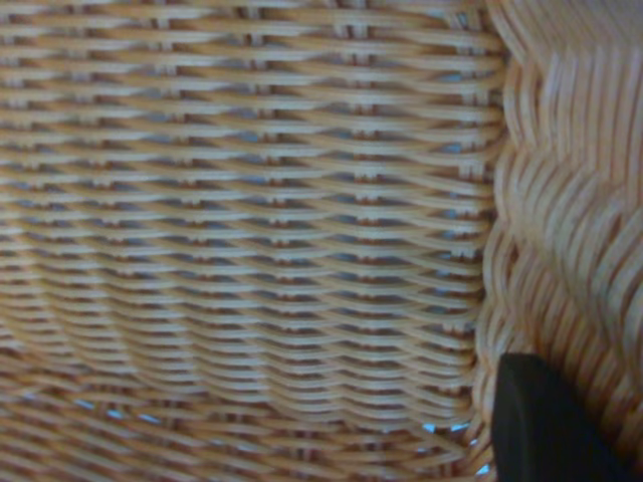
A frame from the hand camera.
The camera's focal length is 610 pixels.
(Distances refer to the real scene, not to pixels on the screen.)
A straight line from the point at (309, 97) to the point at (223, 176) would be 36 millimeters long.
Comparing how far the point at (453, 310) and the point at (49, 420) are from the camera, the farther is the point at (49, 420).
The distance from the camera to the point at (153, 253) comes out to 188 millimeters.
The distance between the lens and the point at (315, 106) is 156 millimeters.
